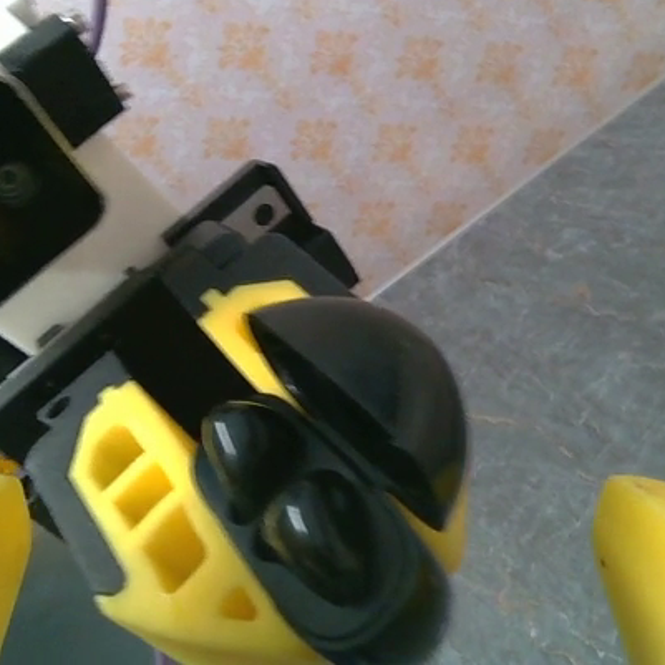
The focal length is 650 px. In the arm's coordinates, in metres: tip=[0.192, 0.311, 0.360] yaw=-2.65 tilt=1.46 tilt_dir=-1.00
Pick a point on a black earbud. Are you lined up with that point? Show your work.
Black earbud: at (319, 528)
Going straight down, the gripper lands at: (311, 505)
Offset right in the image ~ 0.006 m
Offset up in the image ~ -0.010 m
Image right, in the arm's axes = (cos(yaw), sin(yaw)) = (cos(-2.65), sin(-2.65)) = (-0.882, -0.472)
Image up, in the arm's axes = (-sin(yaw), cos(yaw)) = (0.472, -0.882)
Move = offset right * image right + offset up * image up = 0.006 * (-0.882, -0.472) + (-0.010) * (0.472, -0.882) = (-0.010, 0.006) m
Target = tip + move = (0.192, 0.311) + (-0.010, 0.006) = (0.182, 0.317) m
Distance to move = sqrt((-0.010)**2 + 0.006**2) = 0.012 m
Lined up (within 0.02 m)? 0.012 < 0.02, so yes
